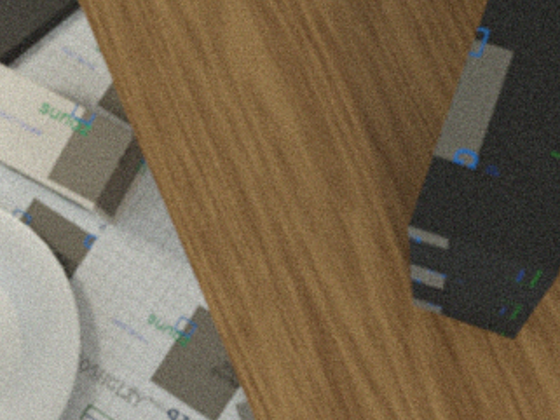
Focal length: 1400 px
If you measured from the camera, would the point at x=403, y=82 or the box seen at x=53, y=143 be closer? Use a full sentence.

Comparing the point at x=403, y=82 and the box seen at x=53, y=143, the smaller distance from the camera belongs to the point at x=403, y=82.

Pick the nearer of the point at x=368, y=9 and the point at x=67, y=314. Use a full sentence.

Looking at the point at x=368, y=9 and the point at x=67, y=314, the camera sits closer to the point at x=368, y=9.

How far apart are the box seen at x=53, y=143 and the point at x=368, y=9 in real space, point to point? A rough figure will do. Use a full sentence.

A string stretched from the box seen at x=53, y=143 to the point at x=368, y=9 would measure 0.55 m.

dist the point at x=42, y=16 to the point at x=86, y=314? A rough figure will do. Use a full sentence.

From the point at x=42, y=16 to the point at x=86, y=314 it is 0.24 m.

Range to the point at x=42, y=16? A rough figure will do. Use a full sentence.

The depth of the point at x=42, y=16 is 1.13 m.

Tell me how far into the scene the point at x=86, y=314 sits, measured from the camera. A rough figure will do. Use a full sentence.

The point at x=86, y=314 appears at a camera distance of 1.11 m.

